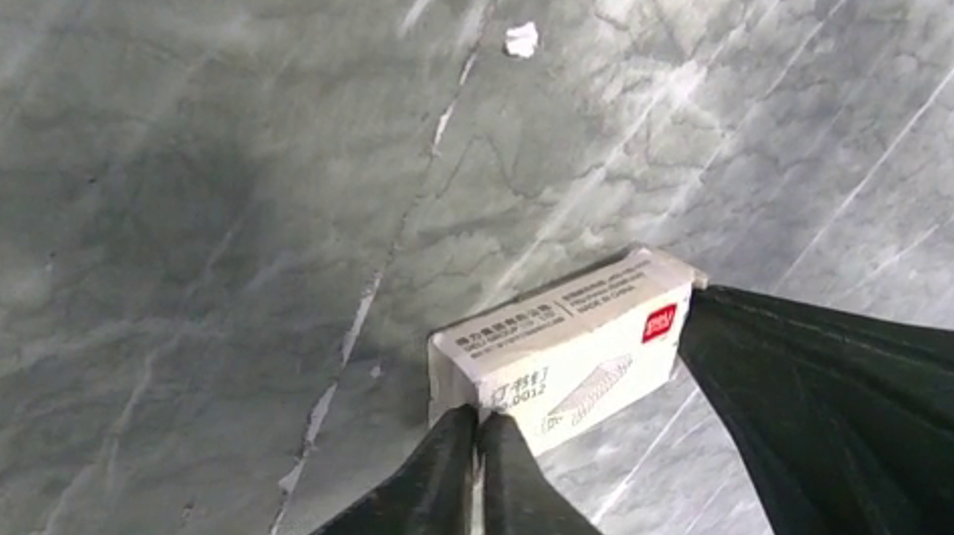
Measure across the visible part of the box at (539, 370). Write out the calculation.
Actual size ≈ 5.8 cm
Edges: (431, 416), (688, 308)
Apparent size = √((688 − 431)² + (416 − 308)²) = 279 px
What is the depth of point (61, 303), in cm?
9.8
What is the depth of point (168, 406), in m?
0.116
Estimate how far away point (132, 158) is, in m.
0.094
